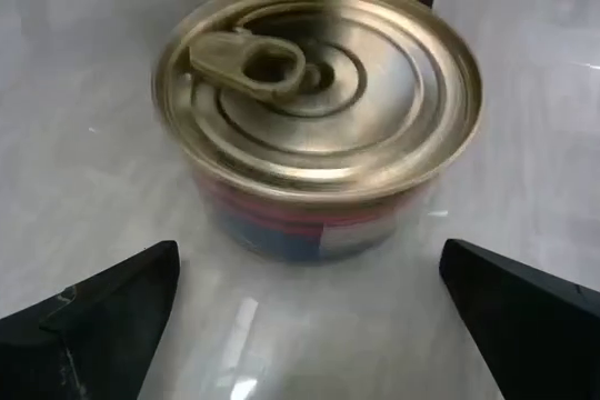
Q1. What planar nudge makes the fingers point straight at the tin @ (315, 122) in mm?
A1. left by 4, up by 43

